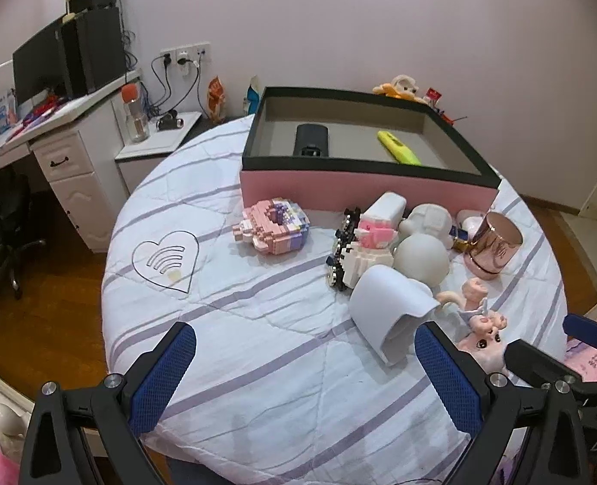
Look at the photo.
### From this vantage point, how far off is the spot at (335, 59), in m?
0.984m

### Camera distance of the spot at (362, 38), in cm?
90.1cm

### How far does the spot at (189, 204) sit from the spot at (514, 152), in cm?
195.7cm

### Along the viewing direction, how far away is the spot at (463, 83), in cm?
100.6cm

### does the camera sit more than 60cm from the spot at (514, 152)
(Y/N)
Y

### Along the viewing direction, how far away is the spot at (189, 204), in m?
0.256m

